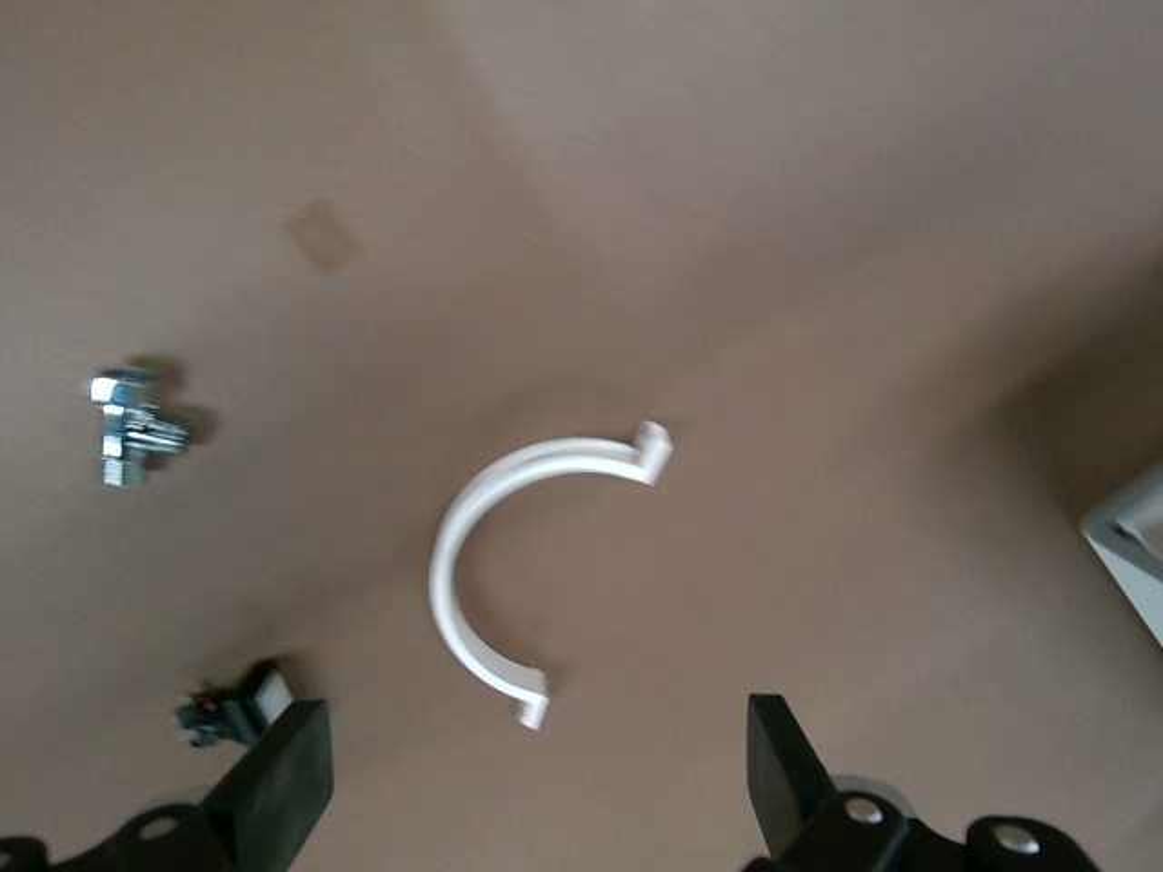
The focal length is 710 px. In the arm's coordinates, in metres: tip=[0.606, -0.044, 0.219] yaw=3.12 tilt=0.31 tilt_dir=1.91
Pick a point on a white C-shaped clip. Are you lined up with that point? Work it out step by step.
White C-shaped clip: pixel (640, 462)
Spot straight below the gripper: (517, 406)
Gap right in the picture: about 0.064 m
Gap up in the picture: about -0.029 m
Picture right, in the arm's axes = (cos(yaw), sin(yaw)) = (cos(3.12), sin(3.12)) = (-1.000, 0.022)
Picture up, in the arm's axes = (-sin(yaw), cos(yaw)) = (-0.022, -1.000)
Move = gap right * picture right + gap up * picture up = 0.064 * (-1.000, 0.022) + (-0.029) * (-0.022, -1.000) = (-0.063, 0.030) m
Target = tip + move = (0.606, -0.044) + (-0.063, 0.030) = (0.543, -0.014) m
Length of the move = sqrt((-0.063)^2 + 0.030^2) = 0.070 m
Lined up (within 0.02 m)? 0.070 >= 0.02, so no
